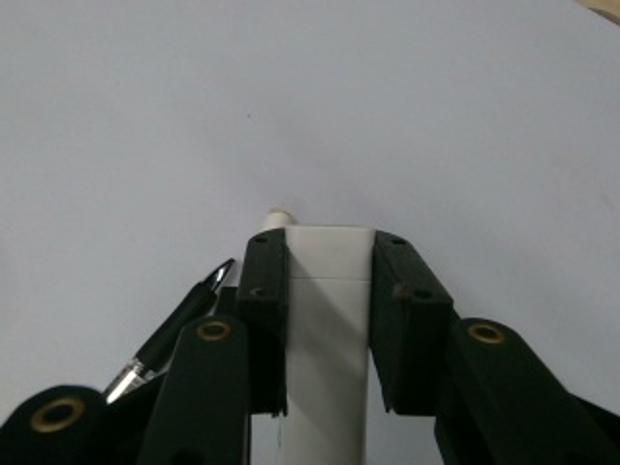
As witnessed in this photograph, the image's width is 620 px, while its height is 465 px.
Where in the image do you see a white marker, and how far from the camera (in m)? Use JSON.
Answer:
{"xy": [326, 328], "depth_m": 0.092}

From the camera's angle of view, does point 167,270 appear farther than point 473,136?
No

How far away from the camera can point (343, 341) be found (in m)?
0.091

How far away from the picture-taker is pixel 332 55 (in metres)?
0.228

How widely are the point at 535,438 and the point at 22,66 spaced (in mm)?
282

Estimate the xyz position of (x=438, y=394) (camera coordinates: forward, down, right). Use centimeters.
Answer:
(7.2, 2.7, 2.2)

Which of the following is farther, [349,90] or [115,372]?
[349,90]

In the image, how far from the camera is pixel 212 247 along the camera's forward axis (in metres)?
0.187

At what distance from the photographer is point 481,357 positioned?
6.3 cm

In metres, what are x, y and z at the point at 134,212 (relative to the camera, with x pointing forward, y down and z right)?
(0.193, -0.010, -0.083)

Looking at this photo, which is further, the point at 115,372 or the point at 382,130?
the point at 382,130

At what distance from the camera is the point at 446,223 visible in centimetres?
19.2

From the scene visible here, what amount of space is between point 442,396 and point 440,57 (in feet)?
0.664

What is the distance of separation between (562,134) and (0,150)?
28.0 cm

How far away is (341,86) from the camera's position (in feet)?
0.723

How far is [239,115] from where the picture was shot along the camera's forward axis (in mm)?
213

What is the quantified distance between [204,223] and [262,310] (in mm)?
129

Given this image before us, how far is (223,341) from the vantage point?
64 mm
